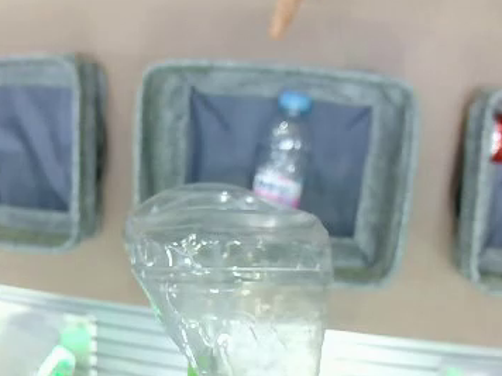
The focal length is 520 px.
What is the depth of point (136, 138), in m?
0.522
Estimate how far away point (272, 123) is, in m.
0.549
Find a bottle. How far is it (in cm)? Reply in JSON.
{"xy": [277, 179], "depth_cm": 53.8}
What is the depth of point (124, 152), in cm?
61.4
